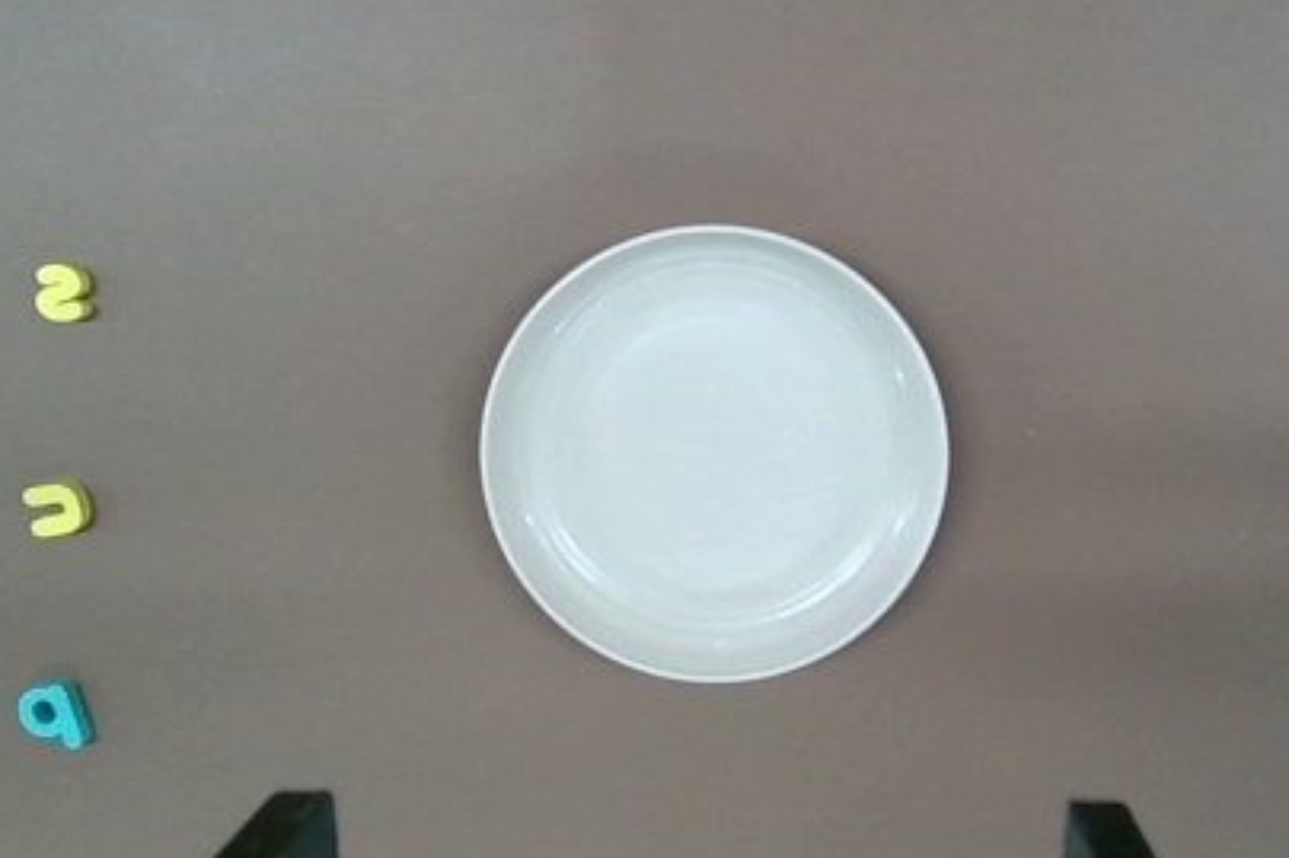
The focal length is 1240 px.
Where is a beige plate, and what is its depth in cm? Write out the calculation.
Location: (719, 457)
Endpoints: (480, 456), (952, 456)
Size in pixels = 952 - 480 = 472 px
Physical size ~ 20.1 cm
Distance from the camera = focal length * physical size / size in pixels = 1240 * 20.1 / 472 = 52.8 cm
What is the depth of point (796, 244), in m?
0.509
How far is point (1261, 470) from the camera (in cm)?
54.6
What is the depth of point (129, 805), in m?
0.577
